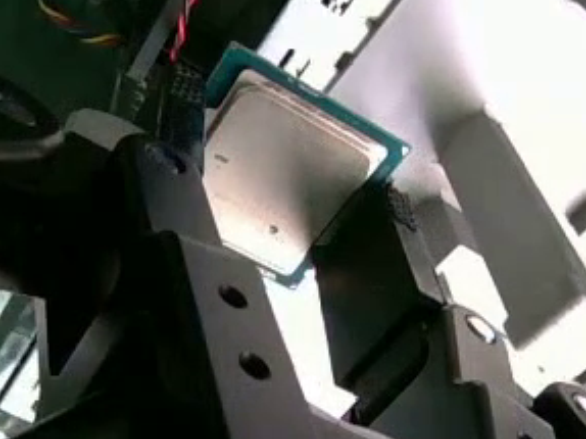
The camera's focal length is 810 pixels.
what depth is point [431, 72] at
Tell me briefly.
37.1 centimetres, roughly.

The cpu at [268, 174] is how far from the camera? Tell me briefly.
Somewhere near 15.4 centimetres.

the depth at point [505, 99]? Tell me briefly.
I'd estimate 38.1 centimetres.

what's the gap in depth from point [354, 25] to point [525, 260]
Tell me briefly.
Roughly 12.4 centimetres.

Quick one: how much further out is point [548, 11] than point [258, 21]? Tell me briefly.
Looks like 17.5 centimetres.

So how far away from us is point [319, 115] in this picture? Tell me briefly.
Roughly 14.8 centimetres.

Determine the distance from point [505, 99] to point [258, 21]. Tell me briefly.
I'd say 22.1 centimetres.

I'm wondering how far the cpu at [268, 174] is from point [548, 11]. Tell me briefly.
My estimate is 24.7 centimetres.

